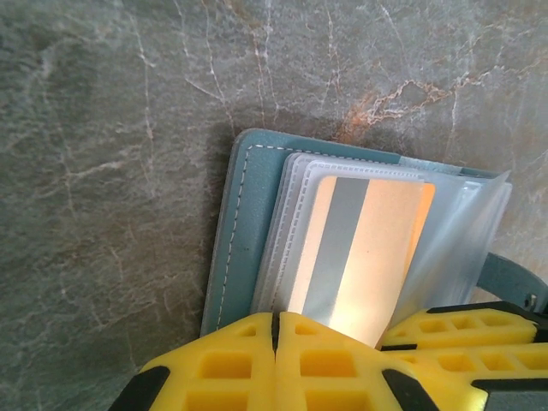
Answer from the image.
1. What offset, measured in the gripper's frame, separates the fingertips from the tan card located at (360, 248), in centimetres? Roughly is fine.
3 centimetres right, 2 centimetres up and 2 centimetres forward, relative to the hand.
